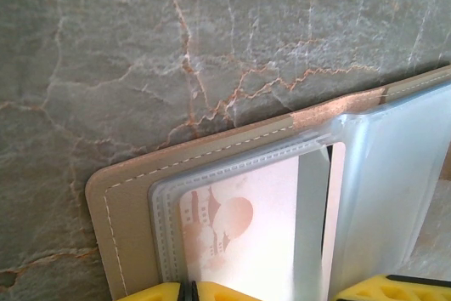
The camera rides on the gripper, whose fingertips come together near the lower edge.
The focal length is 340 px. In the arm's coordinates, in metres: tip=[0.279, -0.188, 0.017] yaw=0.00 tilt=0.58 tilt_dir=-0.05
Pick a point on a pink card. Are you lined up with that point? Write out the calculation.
Pink card: at (256, 232)
Where the gripper would land: (173, 281)
Gap right in the picture ≈ 0.023 m
Gap up in the picture ≈ 0.013 m
Picture right, in the arm's axes = (cos(yaw), sin(yaw)) = (cos(0.00), sin(0.00)) = (1.000, 0.000)
Picture up, in the arm's axes = (-sin(yaw), cos(yaw)) = (0.000, 1.000)
Move = gap right × picture right + gap up × picture up = 0.023 × (1.000, 0.000) + 0.013 × (0.000, 1.000) = (0.023, 0.013) m
Goal = tip + move = (0.279, -0.188) + (0.023, 0.013) = (0.302, -0.175) m
Distance to move = √(0.023² + 0.013²) = 0.026 m
Lined up (within 0.02 m)? 0.026 ≥ 0.02, so no
